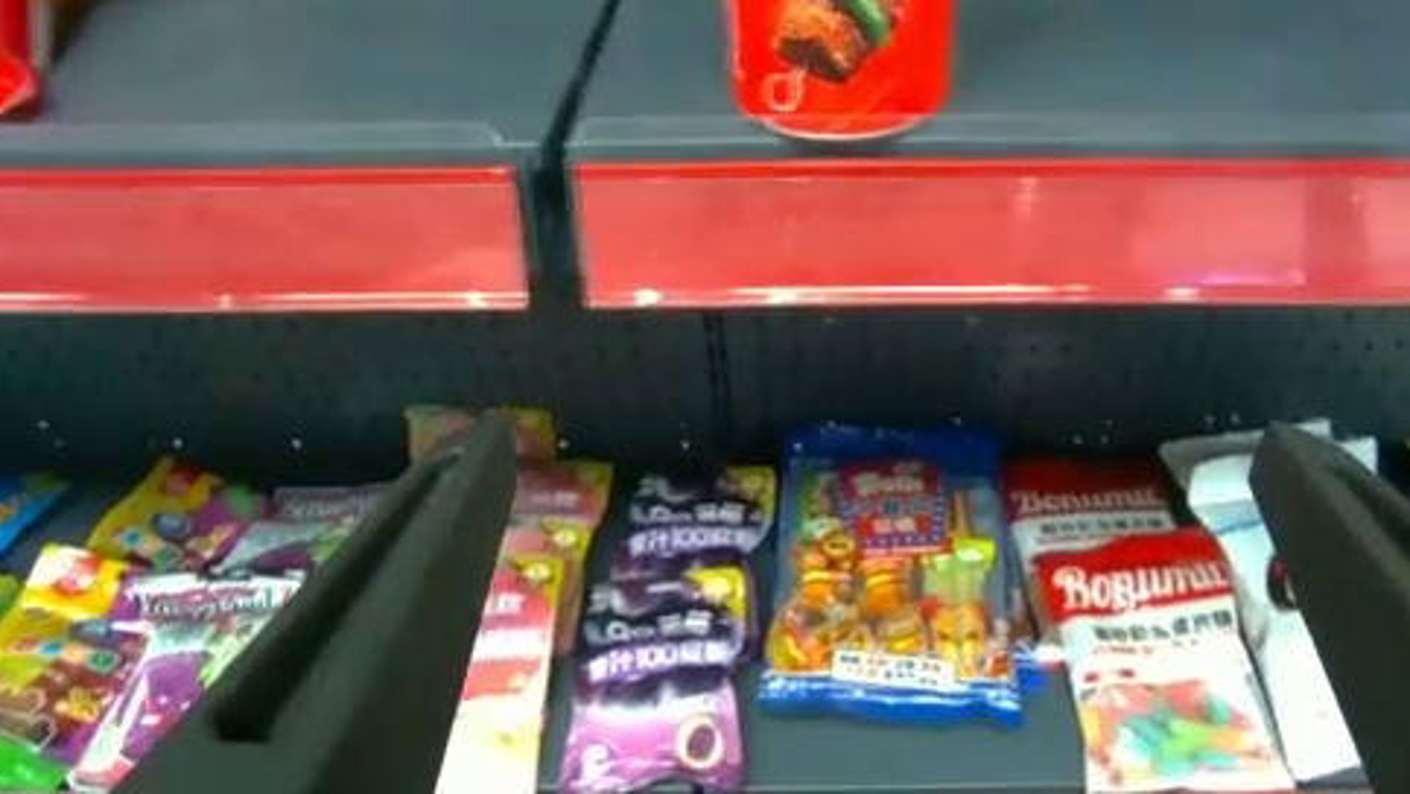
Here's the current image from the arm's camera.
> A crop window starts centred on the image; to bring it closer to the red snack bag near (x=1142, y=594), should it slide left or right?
right
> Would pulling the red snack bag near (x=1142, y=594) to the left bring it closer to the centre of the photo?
yes
